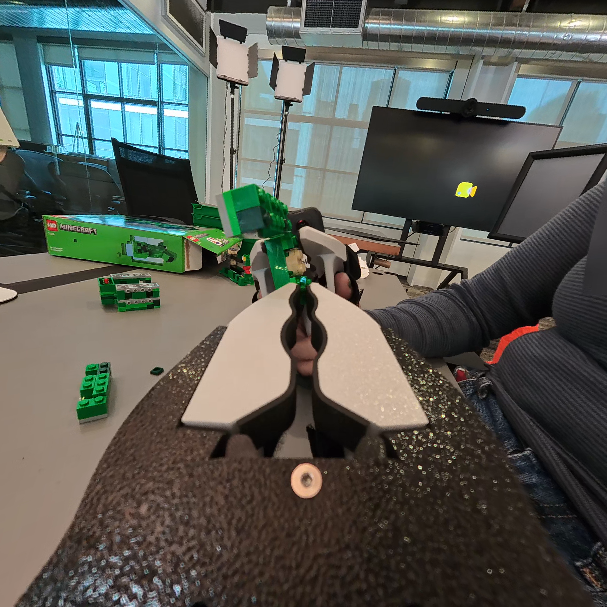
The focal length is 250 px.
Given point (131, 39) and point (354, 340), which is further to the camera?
point (131, 39)

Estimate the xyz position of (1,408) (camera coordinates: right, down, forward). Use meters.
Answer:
(-0.211, 0.074, 0.178)

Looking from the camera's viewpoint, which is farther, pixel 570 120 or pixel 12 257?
pixel 570 120

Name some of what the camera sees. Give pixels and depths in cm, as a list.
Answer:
- grey table (39, 345): 24.8 cm
- green sub-build (131, 292): 33.4 cm
- green lego model (253, 215): 10.3 cm
- green lego box (121, 241): 49.4 cm

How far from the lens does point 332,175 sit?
4.098 m

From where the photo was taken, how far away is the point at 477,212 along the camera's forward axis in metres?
2.604

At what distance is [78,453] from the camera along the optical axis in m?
0.157

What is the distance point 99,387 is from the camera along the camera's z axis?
186mm

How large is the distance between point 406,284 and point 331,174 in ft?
7.000

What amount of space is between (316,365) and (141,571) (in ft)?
0.177

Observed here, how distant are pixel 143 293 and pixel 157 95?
17.540 ft

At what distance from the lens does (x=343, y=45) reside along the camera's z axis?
9.709ft

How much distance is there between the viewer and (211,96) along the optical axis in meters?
3.702

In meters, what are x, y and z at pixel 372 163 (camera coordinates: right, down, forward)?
(0.717, -1.453, 2.644)

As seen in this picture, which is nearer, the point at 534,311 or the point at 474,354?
the point at 534,311

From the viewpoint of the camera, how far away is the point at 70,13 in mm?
3205

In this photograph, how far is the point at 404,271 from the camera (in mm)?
4098

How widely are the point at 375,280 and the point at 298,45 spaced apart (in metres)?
3.947
